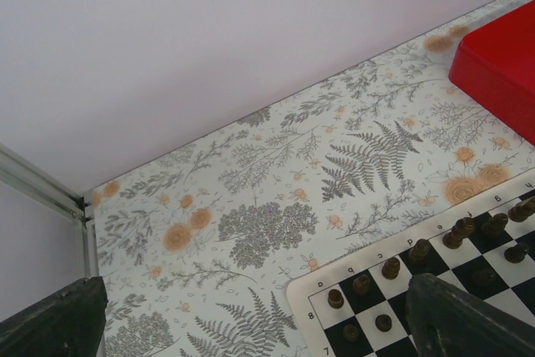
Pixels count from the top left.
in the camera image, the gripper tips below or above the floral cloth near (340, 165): below
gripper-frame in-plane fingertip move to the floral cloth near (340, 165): 11.8 centimetres right / 9.7 centimetres down
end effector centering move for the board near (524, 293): 26.5 centimetres right / 16.2 centimetres down
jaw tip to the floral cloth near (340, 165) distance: 36.4 centimetres
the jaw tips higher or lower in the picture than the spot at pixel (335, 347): higher
